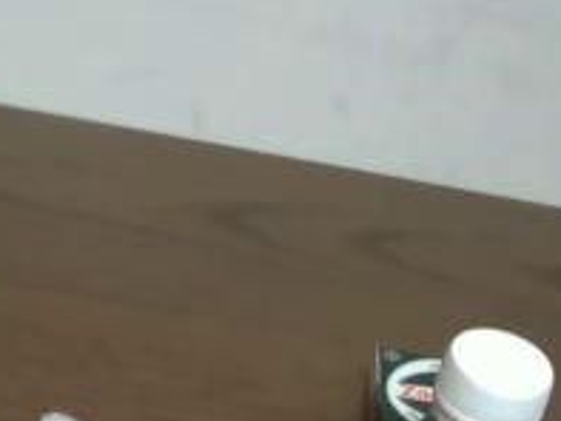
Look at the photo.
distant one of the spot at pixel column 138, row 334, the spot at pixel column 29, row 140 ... spot at pixel column 29, row 140
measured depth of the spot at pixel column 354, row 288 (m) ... 0.484
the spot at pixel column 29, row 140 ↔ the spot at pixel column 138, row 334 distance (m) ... 0.205
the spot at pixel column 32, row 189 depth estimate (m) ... 0.520
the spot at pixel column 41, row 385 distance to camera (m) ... 0.376
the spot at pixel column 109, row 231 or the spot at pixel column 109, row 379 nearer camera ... spot at pixel column 109, row 379
